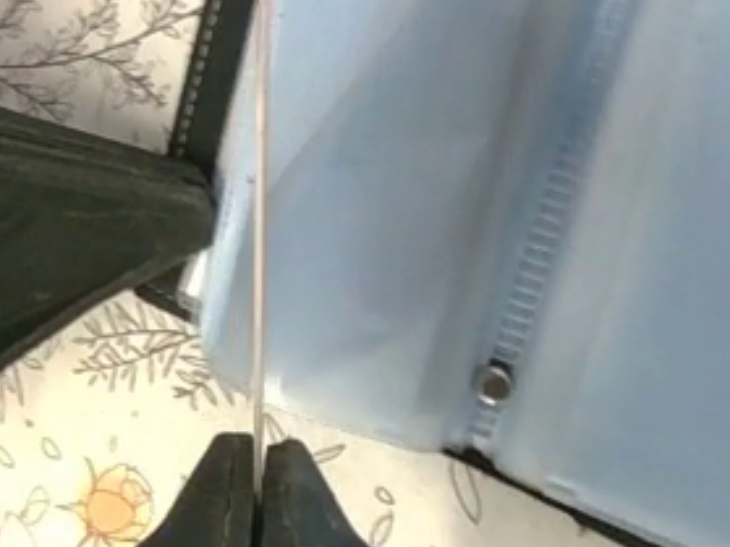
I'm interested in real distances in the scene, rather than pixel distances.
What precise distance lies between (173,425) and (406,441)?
0.060 m

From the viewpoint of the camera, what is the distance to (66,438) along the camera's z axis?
0.244m

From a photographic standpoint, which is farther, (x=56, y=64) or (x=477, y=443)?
(x=56, y=64)

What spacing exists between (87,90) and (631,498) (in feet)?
0.457

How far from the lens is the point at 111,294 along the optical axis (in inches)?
8.45

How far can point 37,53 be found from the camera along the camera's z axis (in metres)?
0.245

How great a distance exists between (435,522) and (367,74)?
0.080 metres

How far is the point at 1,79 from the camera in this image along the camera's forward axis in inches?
9.87

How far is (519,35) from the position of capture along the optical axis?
0.180m

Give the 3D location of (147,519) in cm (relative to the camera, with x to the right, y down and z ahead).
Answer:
(-4.6, 5.2, 23.4)

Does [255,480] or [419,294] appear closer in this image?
[255,480]

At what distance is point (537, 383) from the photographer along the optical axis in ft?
0.597

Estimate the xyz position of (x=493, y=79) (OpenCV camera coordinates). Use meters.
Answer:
(0.020, -0.030, 0.182)

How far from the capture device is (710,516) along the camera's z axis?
0.170m

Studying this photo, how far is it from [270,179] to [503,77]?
4.2 centimetres

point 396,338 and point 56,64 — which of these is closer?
point 396,338

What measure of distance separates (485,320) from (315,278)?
0.095 ft

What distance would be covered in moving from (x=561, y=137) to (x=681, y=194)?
0.80 inches

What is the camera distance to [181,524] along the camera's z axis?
0.348ft

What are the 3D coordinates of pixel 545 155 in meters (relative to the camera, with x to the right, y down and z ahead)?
(0.028, -0.018, 0.180)

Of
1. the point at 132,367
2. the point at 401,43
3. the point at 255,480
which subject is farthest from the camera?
the point at 132,367

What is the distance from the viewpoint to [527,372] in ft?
0.599

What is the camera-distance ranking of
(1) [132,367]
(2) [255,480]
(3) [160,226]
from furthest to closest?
(1) [132,367] > (3) [160,226] > (2) [255,480]
